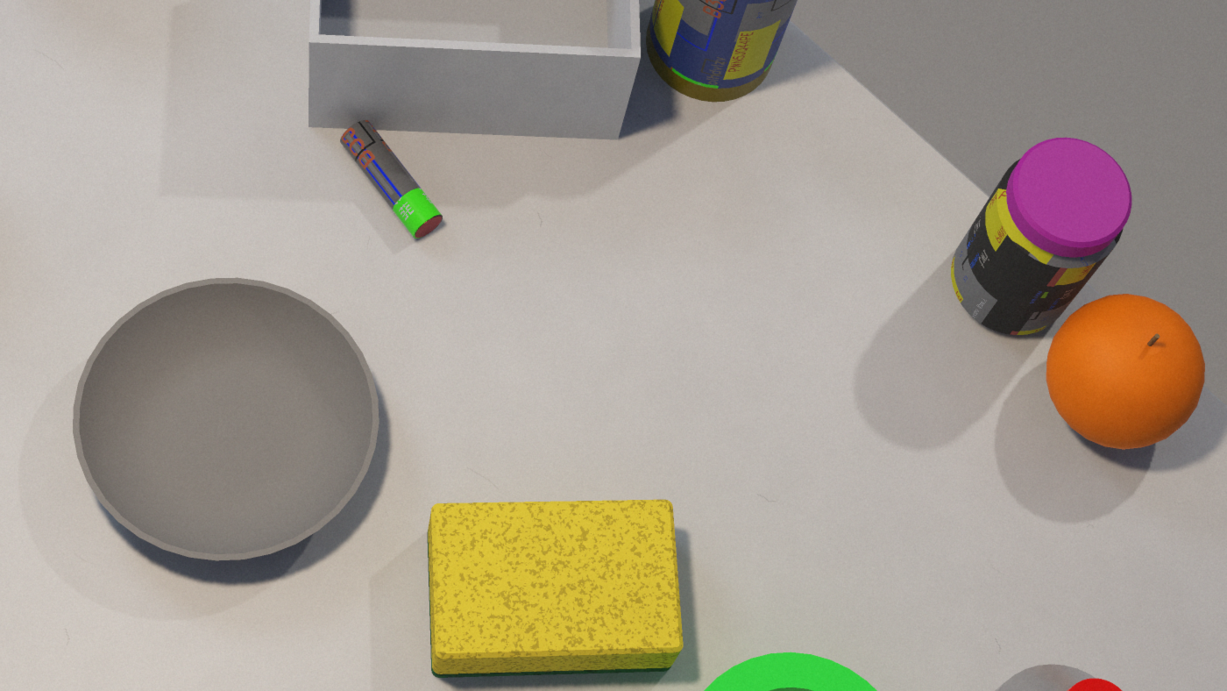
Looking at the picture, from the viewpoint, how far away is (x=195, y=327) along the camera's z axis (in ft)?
3.527

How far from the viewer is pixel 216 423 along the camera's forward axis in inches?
42.01

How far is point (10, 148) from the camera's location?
111.3 cm

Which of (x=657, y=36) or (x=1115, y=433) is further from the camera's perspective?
(x=657, y=36)

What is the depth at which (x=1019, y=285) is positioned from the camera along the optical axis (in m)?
1.089

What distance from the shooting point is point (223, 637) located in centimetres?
103.2

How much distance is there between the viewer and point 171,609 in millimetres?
1034

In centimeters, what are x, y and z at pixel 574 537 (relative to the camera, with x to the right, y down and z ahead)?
(-1.8, 8.9, 103.3)

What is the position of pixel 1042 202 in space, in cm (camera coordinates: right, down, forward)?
(20.4, -6.8, 105.2)

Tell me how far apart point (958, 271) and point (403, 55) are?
0.303 meters

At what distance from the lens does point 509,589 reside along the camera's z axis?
1.019 m

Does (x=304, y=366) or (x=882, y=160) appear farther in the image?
(x=882, y=160)

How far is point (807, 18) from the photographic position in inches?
79.96

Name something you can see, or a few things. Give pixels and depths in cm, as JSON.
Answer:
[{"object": "jar", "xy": [1041, 236], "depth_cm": 104.8}, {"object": "bowl", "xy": [225, 418], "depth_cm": 106.9}]

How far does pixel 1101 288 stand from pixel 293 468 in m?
1.079

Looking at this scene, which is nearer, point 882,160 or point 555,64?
point 555,64

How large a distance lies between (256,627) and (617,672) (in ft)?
0.561

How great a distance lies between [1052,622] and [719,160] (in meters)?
0.293
